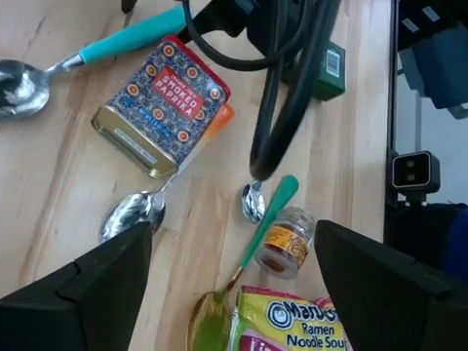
To aim directly at the blue-handled spoon near (x=1, y=93), the end effector must shift, in its own camera frame, up.
For the TCP to aim directly at the small spice jar, the required in-plane correction is 56 millimetres right and 85 millimetres down.
Centering the claw on the green-handled spoon near (x=209, y=325) means moving it 9 millimetres left and 128 millimetres down.
The gap from the gripper tips to the smoked paprika tin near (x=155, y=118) is around 124 millimetres.
Projected onto the approach axis, the distance from the fingertips to the blue-handled spoon near (x=1, y=93) comes to 101 millimetres.
The gripper's remaining advance to be level with the small spice jar is 130 millimetres.
